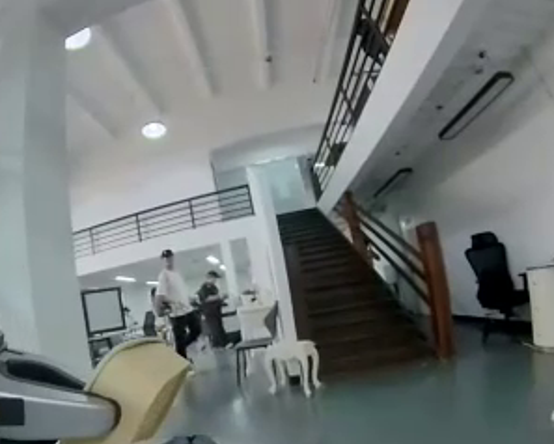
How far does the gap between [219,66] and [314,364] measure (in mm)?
6678

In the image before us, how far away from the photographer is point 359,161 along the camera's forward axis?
3950mm

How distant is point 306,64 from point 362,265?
524.3cm

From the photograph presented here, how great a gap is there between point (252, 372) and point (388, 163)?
11.735ft

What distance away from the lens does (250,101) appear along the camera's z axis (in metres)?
7.36

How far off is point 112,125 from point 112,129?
0.10 meters

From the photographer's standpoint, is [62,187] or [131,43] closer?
[62,187]

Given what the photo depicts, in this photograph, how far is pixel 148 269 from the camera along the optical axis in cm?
636.5

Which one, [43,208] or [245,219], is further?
[245,219]

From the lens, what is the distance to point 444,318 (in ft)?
8.48

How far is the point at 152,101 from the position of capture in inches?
254.11

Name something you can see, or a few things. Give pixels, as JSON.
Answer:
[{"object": "container", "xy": [142, 383]}]

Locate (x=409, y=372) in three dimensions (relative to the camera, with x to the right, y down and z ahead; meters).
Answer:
(1.246, 1.249, 2.283)

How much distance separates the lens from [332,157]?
5.63m

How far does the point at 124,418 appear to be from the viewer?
0.467 ft

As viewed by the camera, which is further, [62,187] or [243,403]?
[243,403]

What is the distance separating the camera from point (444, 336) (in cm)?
253.9

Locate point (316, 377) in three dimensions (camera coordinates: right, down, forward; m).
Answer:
(0.396, 1.319, 2.254)
